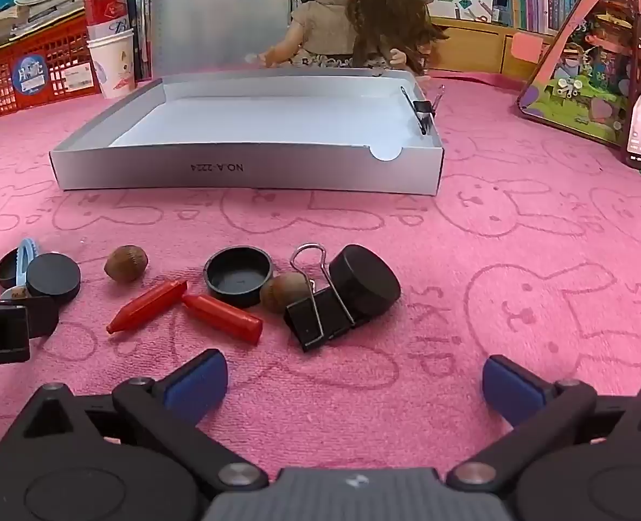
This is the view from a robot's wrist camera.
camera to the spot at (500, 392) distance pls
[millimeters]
About 122 mm
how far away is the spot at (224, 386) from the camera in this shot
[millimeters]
About 146 mm
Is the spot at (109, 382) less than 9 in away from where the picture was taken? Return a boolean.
True
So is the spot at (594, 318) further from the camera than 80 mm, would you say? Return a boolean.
True
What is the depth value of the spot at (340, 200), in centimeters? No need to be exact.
About 26 cm
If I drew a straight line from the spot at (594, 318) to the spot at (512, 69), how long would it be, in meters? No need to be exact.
About 0.49 m
